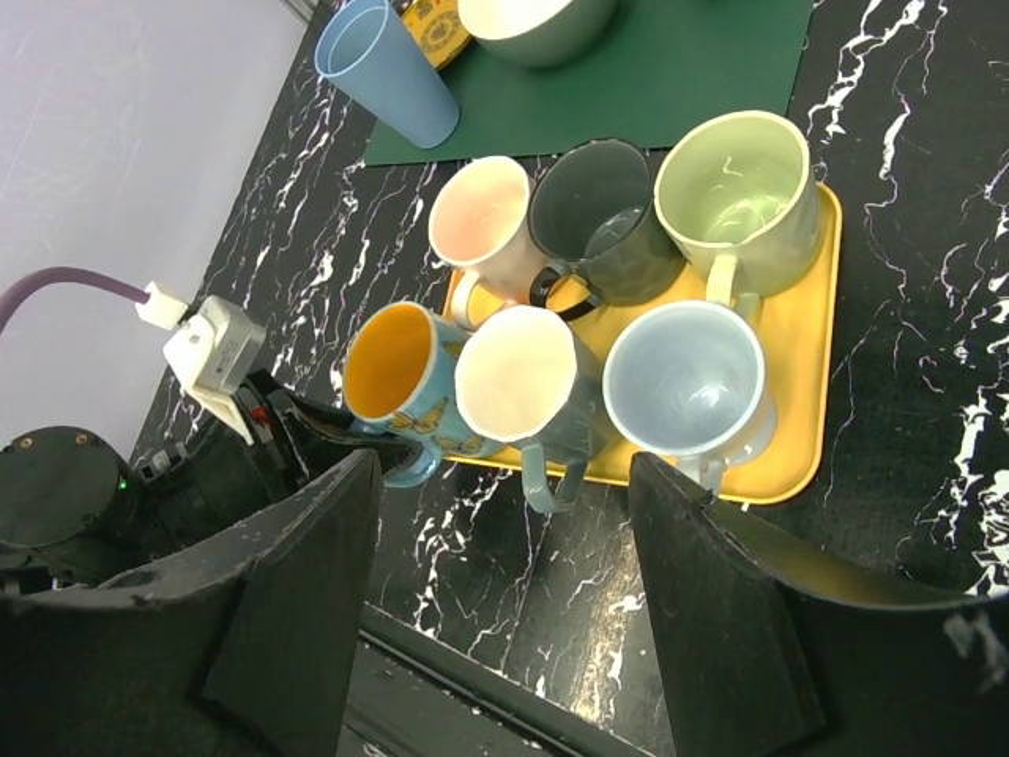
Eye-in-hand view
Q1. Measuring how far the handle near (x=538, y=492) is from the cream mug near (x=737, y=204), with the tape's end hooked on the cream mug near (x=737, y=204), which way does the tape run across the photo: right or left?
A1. Left.

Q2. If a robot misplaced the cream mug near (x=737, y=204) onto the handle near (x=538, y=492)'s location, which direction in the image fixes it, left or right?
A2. Right.

